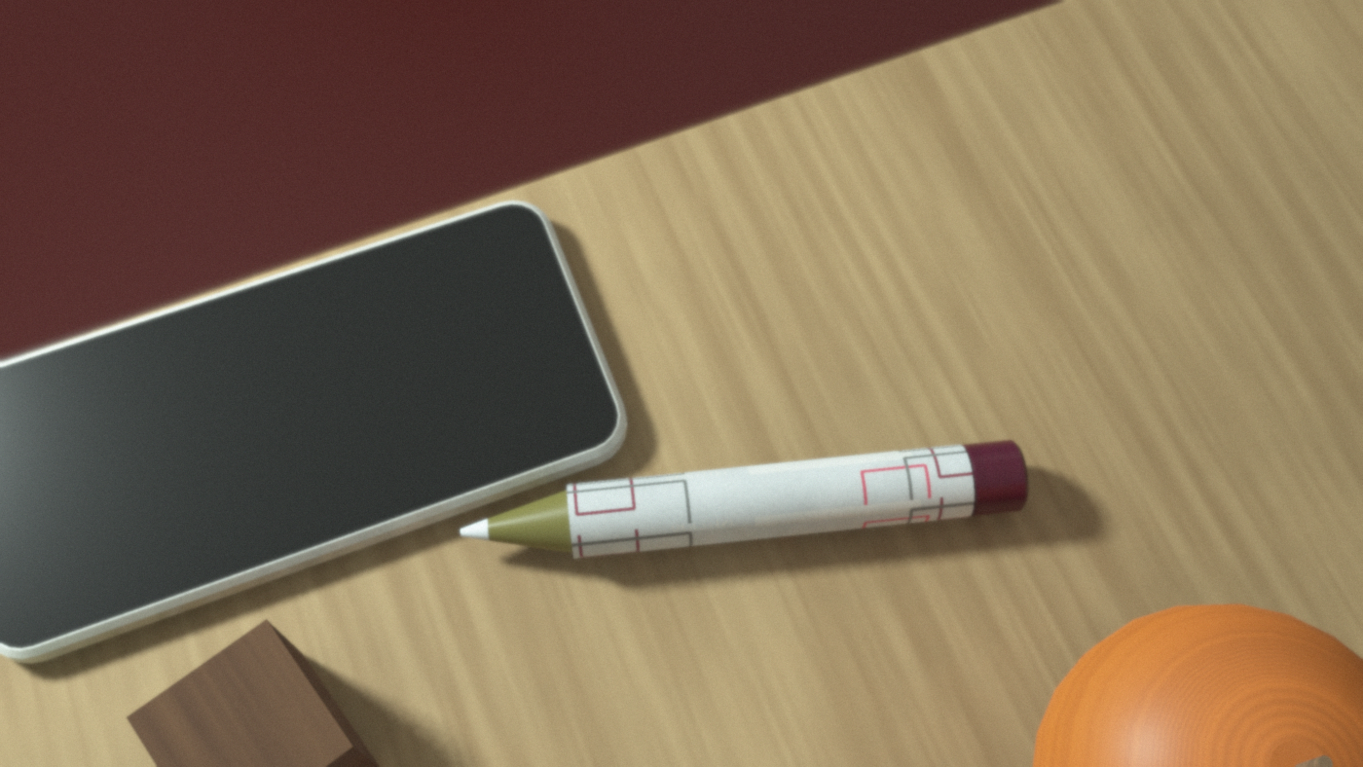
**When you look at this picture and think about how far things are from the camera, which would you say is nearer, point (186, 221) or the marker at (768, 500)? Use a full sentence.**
Of the two, point (186, 221) and the marker at (768, 500), the one nearest the camera is the marker at (768, 500).

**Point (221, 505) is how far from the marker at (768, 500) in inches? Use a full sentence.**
Going straight from the marker at (768, 500) to point (221, 505) covers 5.0 inches.

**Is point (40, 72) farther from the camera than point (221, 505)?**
Yes.

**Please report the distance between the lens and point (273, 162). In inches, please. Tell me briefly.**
The distance between the lens and point (273, 162) is 53.0 inches.

